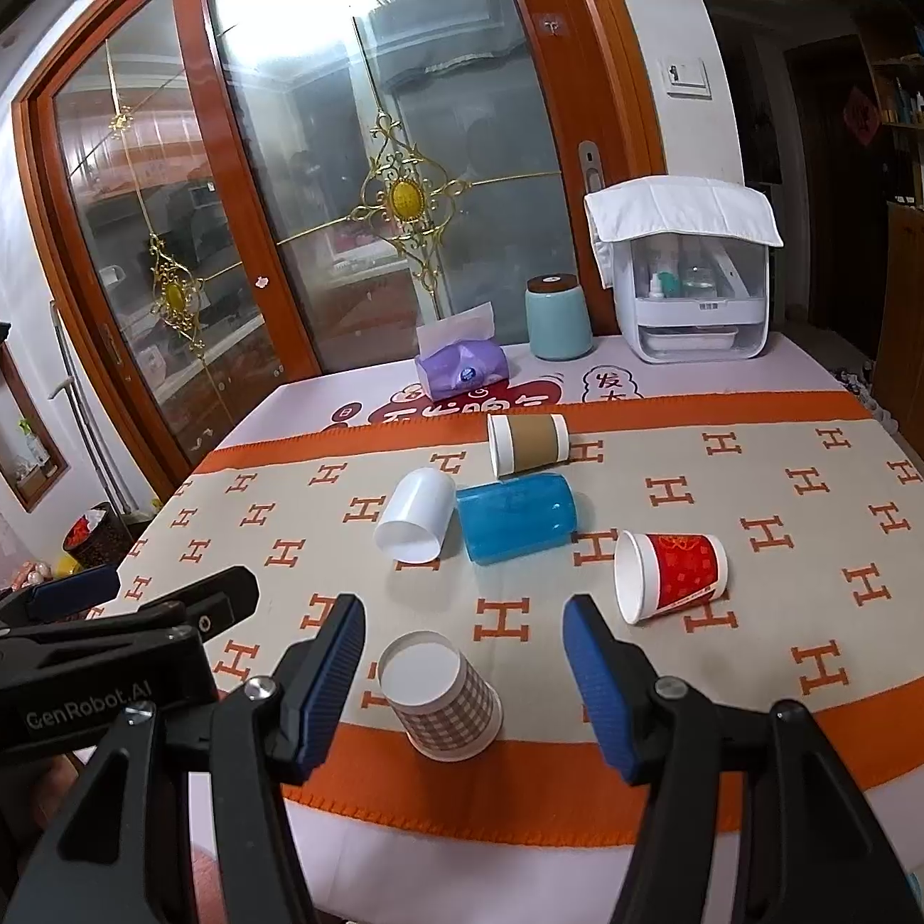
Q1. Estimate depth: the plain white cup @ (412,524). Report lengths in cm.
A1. Roughly 38.5 cm from the viewpoint.

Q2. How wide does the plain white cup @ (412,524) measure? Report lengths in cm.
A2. About 6.1 cm.

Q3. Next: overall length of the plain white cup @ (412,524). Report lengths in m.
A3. Probably 0.098 m.

